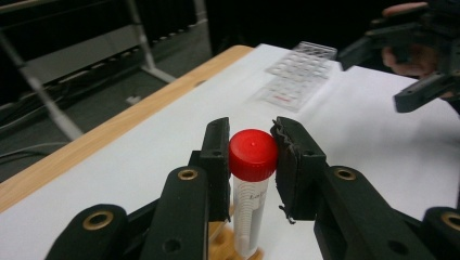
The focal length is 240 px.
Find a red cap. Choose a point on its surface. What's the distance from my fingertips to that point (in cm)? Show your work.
Where the fingertips would meet: at (251, 143), depth ≈ 11.2 cm
Red cap: at (253, 154), depth ≈ 8.7 cm
Forward = object depth - fingertip depth = 8.7 - 11.2 = -2.5 cm
Right of the fingertips ≈ -0.2 cm
Down from the fingertips ≈ 0.2 cm
Total distance = √(forward² + right² + down²) = √((-2.5)² + (-0.2)² + 0.2²) = 2.5 cm
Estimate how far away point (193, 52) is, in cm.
214.7
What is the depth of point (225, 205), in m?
0.080
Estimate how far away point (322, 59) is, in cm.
47.9
